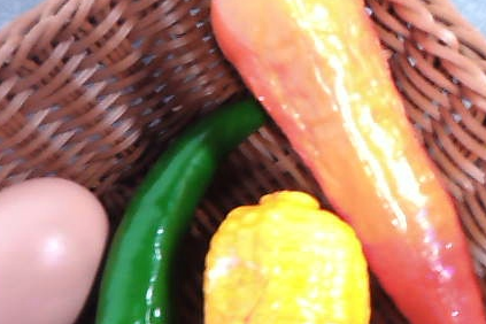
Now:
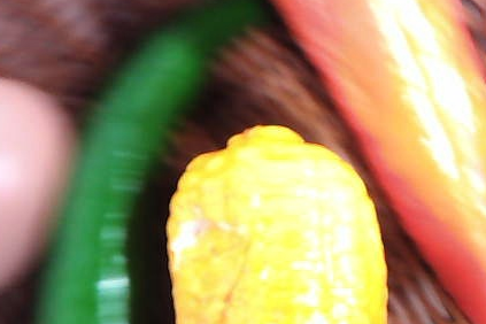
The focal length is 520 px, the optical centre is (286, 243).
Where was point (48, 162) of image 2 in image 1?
[94, 239]
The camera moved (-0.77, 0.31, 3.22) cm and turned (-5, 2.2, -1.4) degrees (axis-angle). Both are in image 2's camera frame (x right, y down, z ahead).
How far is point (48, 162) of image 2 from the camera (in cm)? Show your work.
In image 1: (94, 239)
Lens distortion: small
Corrected for the turn = (94, 239) rotated by (5, -2.2, 1.4) degrees = (71, 188)
Disparity in y = 188 - 162 = 26 px
Pixels from centre = 188 - 243 = -55 px
Depth = (focal length * move down - pixels from centre * move ahead) / disparity = (520 * 0.31 - (-55) * 3.22) / 26 = (161.2 - (-177.1)) / 26 = 338.3 / 26 = 13.0 cm
